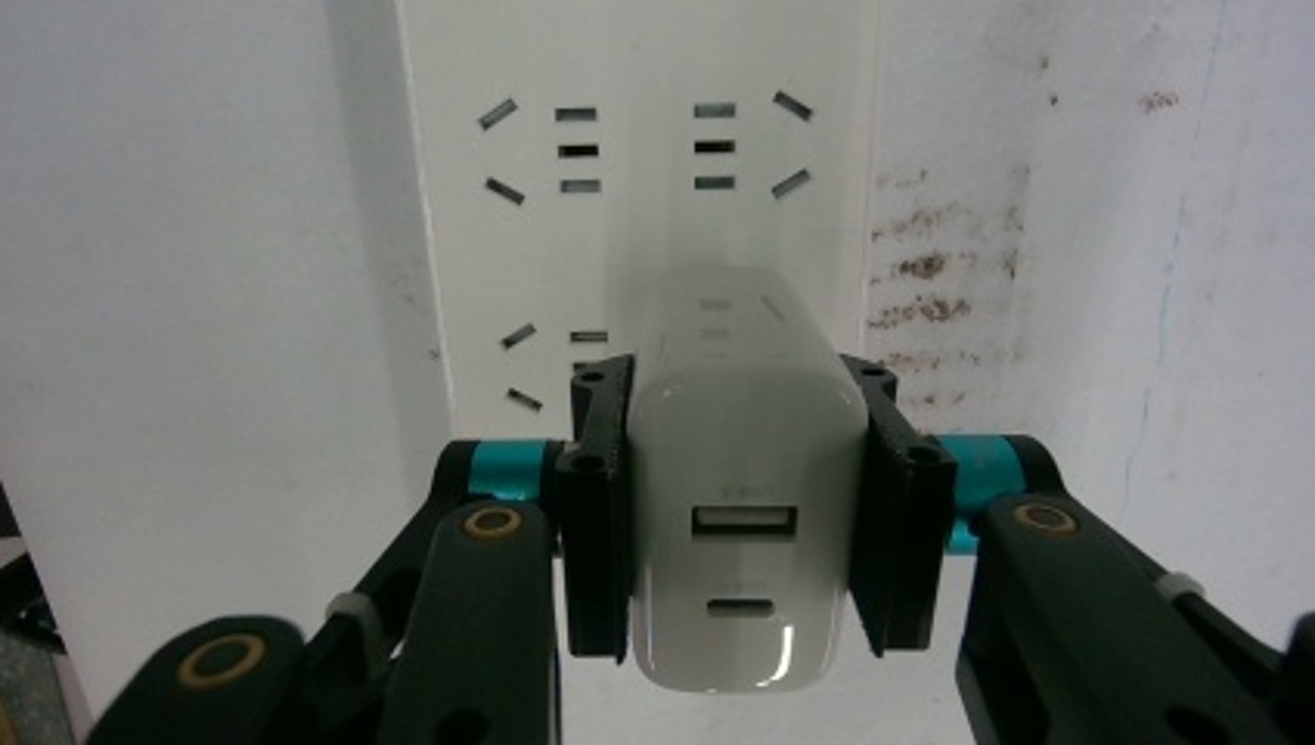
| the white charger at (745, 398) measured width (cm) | 2.8 |
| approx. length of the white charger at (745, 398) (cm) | 7.3 |
